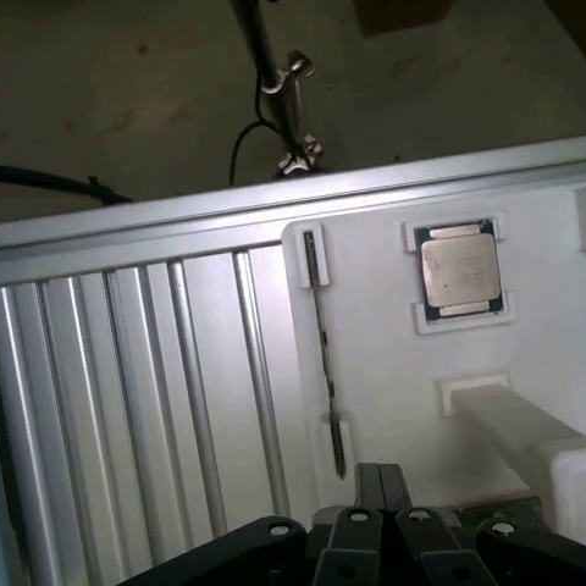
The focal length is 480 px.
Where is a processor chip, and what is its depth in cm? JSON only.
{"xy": [459, 261], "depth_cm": 26.9}
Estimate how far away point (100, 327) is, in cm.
28.9
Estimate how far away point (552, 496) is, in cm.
14.6
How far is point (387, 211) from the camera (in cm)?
28.2
